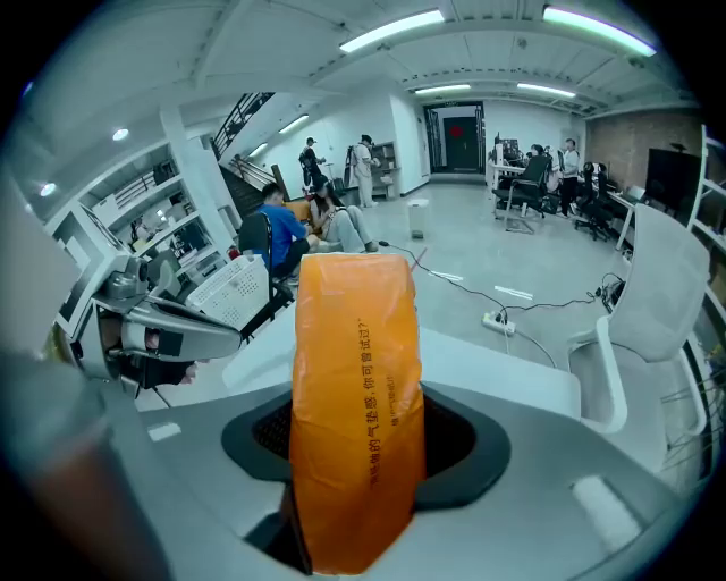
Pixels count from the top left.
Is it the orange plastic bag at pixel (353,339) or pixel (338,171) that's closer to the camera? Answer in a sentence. The orange plastic bag at pixel (353,339) is closer to the camera.
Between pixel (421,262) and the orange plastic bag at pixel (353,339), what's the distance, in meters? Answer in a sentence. My estimate is 1.55 m.
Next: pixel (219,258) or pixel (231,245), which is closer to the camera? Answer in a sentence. The nearer one is pixel (219,258).
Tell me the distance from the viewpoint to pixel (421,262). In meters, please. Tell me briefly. 1.49 m from the camera.
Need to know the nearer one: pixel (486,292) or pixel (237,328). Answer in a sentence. Pixel (237,328) is nearer the lens.
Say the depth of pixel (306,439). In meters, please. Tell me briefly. Estimated at 0.07 m.
